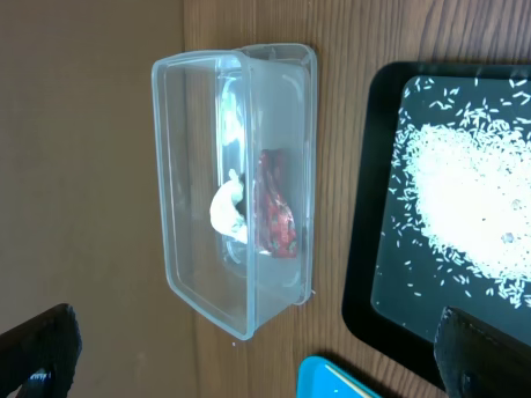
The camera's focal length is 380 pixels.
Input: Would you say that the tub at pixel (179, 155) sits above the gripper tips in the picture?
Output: yes
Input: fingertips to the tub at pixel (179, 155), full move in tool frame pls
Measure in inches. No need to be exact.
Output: 4 to the left, 4 down and 16 forward
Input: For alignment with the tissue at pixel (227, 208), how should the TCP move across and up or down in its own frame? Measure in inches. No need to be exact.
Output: 2 to the left and 7 down
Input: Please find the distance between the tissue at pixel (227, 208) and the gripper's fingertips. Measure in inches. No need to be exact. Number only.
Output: 17
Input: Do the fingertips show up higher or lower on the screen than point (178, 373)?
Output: higher
